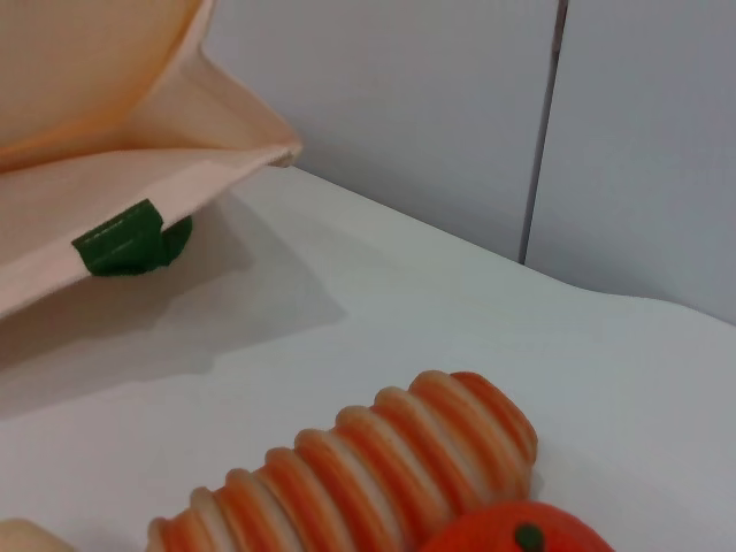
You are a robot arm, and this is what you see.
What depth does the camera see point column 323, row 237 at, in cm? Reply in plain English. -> The range from the camera to point column 323, row 237 is 46.0cm.
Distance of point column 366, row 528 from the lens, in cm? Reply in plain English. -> Point column 366, row 528 is at a depth of 22.0cm.
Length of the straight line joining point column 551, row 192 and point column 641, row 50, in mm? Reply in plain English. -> The distance of point column 551, row 192 from point column 641, row 50 is about 97mm.
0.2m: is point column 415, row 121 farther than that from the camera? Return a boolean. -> true
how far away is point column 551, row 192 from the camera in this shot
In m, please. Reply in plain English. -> Point column 551, row 192 is at a depth of 0.421m.
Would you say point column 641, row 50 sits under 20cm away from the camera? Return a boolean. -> false
